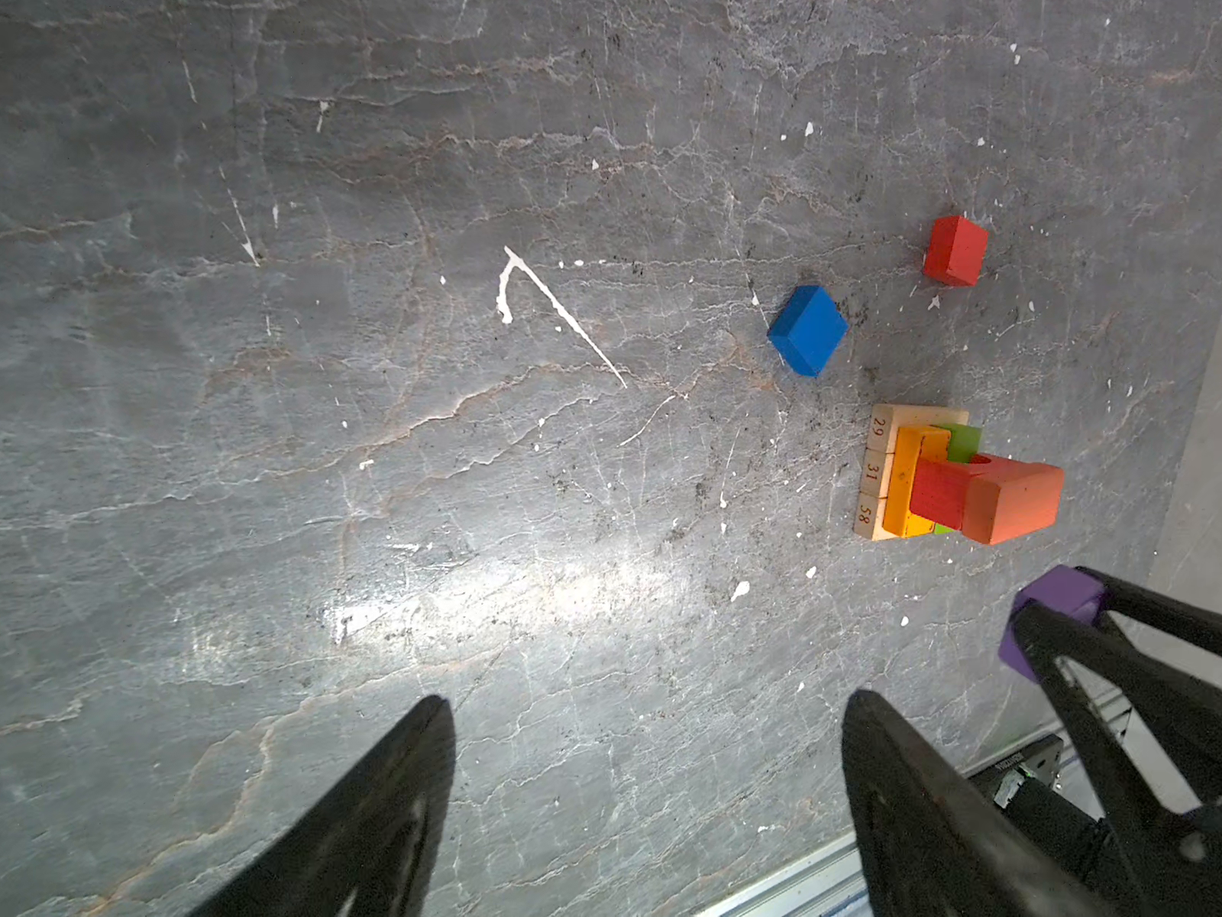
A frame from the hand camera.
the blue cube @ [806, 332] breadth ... 1.3 inches
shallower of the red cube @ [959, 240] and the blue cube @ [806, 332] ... the blue cube
